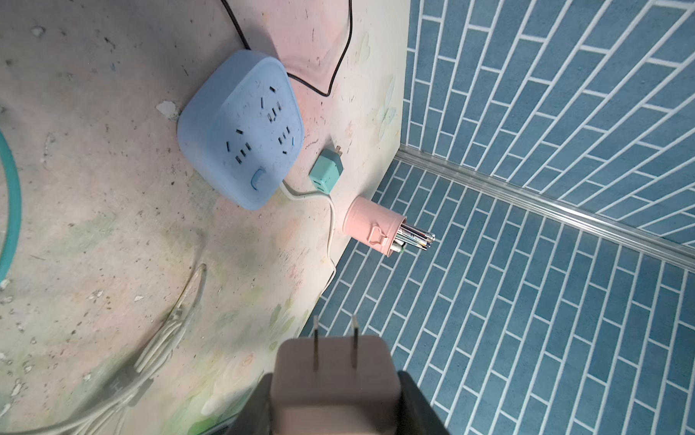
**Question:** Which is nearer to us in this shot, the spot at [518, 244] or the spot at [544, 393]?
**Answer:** the spot at [544, 393]

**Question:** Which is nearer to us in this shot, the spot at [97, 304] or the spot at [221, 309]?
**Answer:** the spot at [97, 304]

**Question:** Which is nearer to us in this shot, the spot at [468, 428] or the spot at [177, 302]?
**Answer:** the spot at [177, 302]

